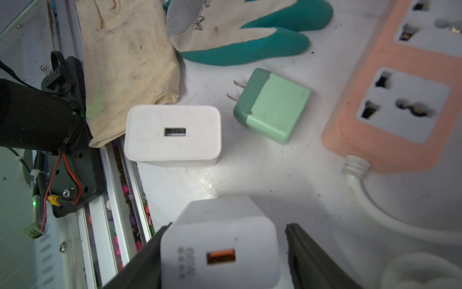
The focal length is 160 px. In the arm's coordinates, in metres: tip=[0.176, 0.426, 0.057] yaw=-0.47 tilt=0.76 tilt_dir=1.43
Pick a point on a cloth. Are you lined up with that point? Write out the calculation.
Cloth: at (130, 62)
Going straight down, the gripper lands at: (229, 233)
Offset right in the image ≈ -0.135 m
Offset up in the image ≈ 0.159 m
Image right, in the arm's axes = (cos(yaw), sin(yaw)) = (cos(-0.47), sin(-0.47)) = (0.892, -0.453)
Image up, in the arm's axes = (-sin(yaw), cos(yaw)) = (0.453, 0.892)
Move = offset right × image right + offset up × image up = -0.135 × (0.892, -0.453) + 0.159 × (0.453, 0.892) = (-0.048, 0.203) m
Goal = tip + move = (0.176, 0.426) + (-0.048, 0.203) = (0.128, 0.629) m
Length of the move = √((-0.048)² + 0.203²) = 0.209 m
Lined up (within 0.02 m)? 0.209 ≥ 0.02, so no
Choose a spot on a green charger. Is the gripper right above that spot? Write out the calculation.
Green charger: at (272, 106)
Going straight down, the gripper lands at: (229, 233)
Offset right in the image ≈ 0.028 m
Offset up in the image ≈ 0.077 m
Image right, in the arm's axes = (cos(yaw), sin(yaw)) = (cos(-0.47), sin(-0.47)) = (0.892, -0.453)
Image up, in the arm's axes = (-sin(yaw), cos(yaw)) = (0.453, 0.892)
Move = offset right × image right + offset up × image up = 0.028 × (0.892, -0.453) + 0.077 × (0.453, 0.892) = (0.060, 0.056) m
Goal = tip + move = (0.176, 0.426) + (0.060, 0.056) = (0.236, 0.482) m
Length of the move = √(0.060² + 0.056²) = 0.082 m
Lined up (within 0.02 m)? 0.082 ≥ 0.02, so no
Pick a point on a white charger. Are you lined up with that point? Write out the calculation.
White charger: at (172, 135)
Going straight down, the gripper lands at: (229, 233)
Offset right in the image ≈ -0.029 m
Offset up in the image ≈ 0.052 m
Image right, in the arm's axes = (cos(yaw), sin(yaw)) = (cos(-0.47), sin(-0.47)) = (0.892, -0.453)
Image up, in the arm's axes = (-sin(yaw), cos(yaw)) = (0.453, 0.892)
Move = offset right × image right + offset up × image up = -0.029 × (0.892, -0.453) + 0.052 × (0.453, 0.892) = (-0.002, 0.060) m
Goal = tip + move = (0.176, 0.426) + (-0.002, 0.060) = (0.174, 0.486) m
Length of the move = √((-0.002)² + 0.060²) = 0.060 m
Lined up (within 0.02 m)? 0.060 ≥ 0.02, so no
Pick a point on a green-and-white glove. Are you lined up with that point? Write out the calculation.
Green-and-white glove: at (240, 32)
Going straight down, the gripper lands at: (229, 233)
Offset right in the image ≈ 0.005 m
Offset up in the image ≈ 0.143 m
Image right, in the arm's axes = (cos(yaw), sin(yaw)) = (cos(-0.47), sin(-0.47)) = (0.892, -0.453)
Image up, in the arm's axes = (-sin(yaw), cos(yaw)) = (0.453, 0.892)
Move = offset right × image right + offset up × image up = 0.005 × (0.892, -0.453) + 0.143 × (0.453, 0.892) = (0.069, 0.125) m
Goal = tip + move = (0.176, 0.426) + (0.069, 0.125) = (0.245, 0.551) m
Length of the move = √(0.069² + 0.125²) = 0.143 m
Lined up (within 0.02 m)? 0.143 ≥ 0.02, so no
